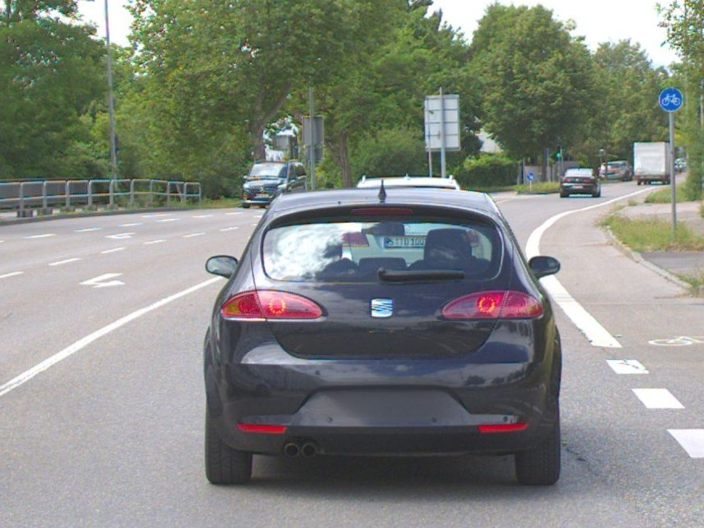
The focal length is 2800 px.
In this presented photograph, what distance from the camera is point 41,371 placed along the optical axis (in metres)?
21.3

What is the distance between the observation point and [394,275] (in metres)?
13.2

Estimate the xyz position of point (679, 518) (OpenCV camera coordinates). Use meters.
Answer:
(1.47, 1.14, 12.57)

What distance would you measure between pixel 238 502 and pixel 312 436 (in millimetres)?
714

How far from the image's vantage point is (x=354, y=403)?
1252 centimetres

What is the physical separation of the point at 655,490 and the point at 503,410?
1.55 meters

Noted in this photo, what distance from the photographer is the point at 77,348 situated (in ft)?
80.1

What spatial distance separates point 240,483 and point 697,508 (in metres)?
2.11

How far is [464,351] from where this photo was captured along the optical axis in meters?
12.6

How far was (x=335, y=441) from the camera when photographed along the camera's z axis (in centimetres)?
1254

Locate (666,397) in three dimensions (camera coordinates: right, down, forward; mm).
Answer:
(2131, 903, 18973)

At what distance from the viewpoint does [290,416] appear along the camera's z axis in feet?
41.2

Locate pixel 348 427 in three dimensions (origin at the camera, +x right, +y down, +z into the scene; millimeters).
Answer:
(-13, 725, 12553)

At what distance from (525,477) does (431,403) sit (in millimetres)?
749

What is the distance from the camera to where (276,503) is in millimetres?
13100

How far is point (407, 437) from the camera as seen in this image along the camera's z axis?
490 inches

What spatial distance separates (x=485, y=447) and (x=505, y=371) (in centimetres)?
35
